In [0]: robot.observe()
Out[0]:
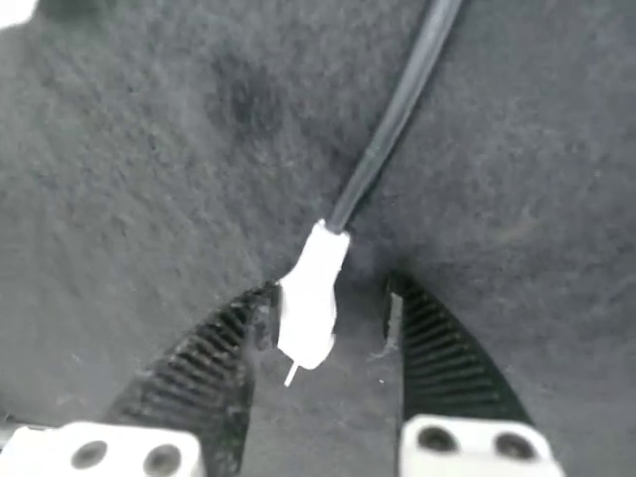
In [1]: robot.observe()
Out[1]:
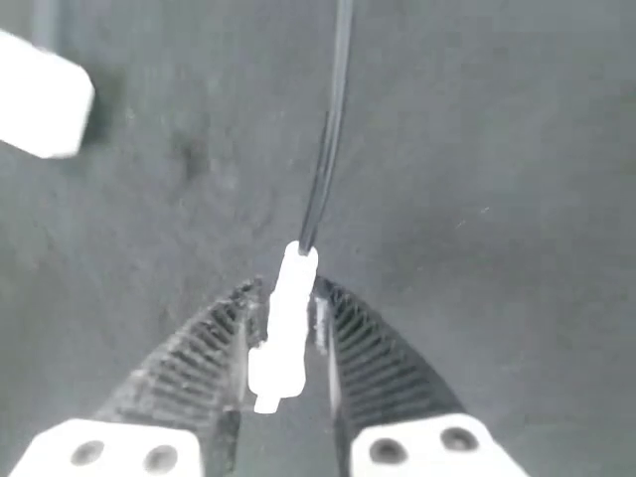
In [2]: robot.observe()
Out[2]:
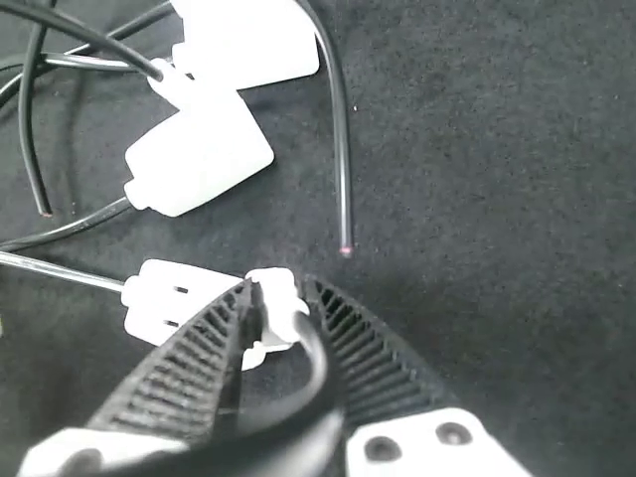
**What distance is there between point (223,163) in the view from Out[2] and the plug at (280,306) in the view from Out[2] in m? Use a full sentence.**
A string stretched from point (223,163) in the view from Out[2] to the plug at (280,306) in the view from Out[2] would measure 0.063 m.

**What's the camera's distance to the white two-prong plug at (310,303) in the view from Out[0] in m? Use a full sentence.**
Looking through the camera, the white two-prong plug at (310,303) in the view from Out[0] is about 0.118 m away.

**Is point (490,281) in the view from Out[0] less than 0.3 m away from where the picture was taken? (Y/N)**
Y

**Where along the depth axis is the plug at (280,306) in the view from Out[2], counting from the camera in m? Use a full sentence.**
Measured from the camera, the plug at (280,306) in the view from Out[2] is 0.124 m away.

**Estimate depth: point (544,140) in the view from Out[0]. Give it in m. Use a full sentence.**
The range from the camera to point (544,140) in the view from Out[0] is 0.084 m.

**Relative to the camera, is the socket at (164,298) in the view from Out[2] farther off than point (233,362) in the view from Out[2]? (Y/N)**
Y

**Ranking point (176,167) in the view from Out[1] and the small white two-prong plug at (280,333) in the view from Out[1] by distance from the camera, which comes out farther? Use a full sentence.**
As for point (176,167) in the view from Out[1] and the small white two-prong plug at (280,333) in the view from Out[1], the farther away is point (176,167) in the view from Out[1].

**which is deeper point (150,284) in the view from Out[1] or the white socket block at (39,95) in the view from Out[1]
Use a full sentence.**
Looking at point (150,284) in the view from Out[1] and the white socket block at (39,95) in the view from Out[1], the one further back is point (150,284) in the view from Out[1].

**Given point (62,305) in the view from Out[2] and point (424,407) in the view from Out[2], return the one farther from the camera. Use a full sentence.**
Of the two, point (62,305) in the view from Out[2] and point (424,407) in the view from Out[2], the farther is point (62,305) in the view from Out[2].

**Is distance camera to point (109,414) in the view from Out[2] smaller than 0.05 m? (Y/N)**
N

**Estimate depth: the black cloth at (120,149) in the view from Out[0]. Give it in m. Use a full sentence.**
The camera sees the black cloth at (120,149) in the view from Out[0] at a depth of 0.103 m.

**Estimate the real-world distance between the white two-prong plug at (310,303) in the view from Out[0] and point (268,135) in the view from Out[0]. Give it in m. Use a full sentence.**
Measured point to point, the white two-prong plug at (310,303) in the view from Out[0] and point (268,135) in the view from Out[0] are 0.046 m apart.

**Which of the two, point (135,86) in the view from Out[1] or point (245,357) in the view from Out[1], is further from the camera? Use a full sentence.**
Comparing point (135,86) in the view from Out[1] with point (245,357) in the view from Out[1], the object at greater depth is point (135,86) in the view from Out[1].

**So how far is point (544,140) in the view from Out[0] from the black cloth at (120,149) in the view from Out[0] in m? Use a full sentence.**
The direct distance between point (544,140) in the view from Out[0] and the black cloth at (120,149) in the view from Out[0] works out to 0.088 m.

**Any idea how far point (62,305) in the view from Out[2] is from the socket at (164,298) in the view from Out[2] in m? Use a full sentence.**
The Euclidean distance from point (62,305) in the view from Out[2] to the socket at (164,298) in the view from Out[2] measures 0.058 m.

